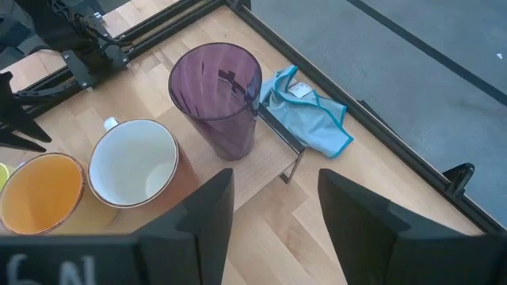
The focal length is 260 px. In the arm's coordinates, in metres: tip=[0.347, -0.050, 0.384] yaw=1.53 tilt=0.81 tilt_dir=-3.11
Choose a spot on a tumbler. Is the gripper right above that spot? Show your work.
Tumbler: pixel (218, 94)
Going straight down, the gripper lands at: (276, 247)
Offset right in the image ≈ -0.069 m
Offset up in the image ≈ 0.167 m
Image right, in the arm's axes = (cos(yaw), sin(yaw)) = (cos(1.53), sin(1.53)) = (0.041, 0.999)
Image up, in the arm's axes = (-sin(yaw), cos(yaw)) = (-0.999, 0.041)
Move = offset right × image right + offset up × image up = -0.069 × (0.041, 0.999) + 0.167 × (-0.999, 0.041) = (-0.170, -0.062) m
New position = tip + move = (0.347, -0.050) + (-0.170, -0.062) = (0.177, -0.112) m
Distance to move = √((-0.170)² + (-0.062)²) = 0.181 m
Lined up (within 0.02 m)? 0.181 ≥ 0.02, so no
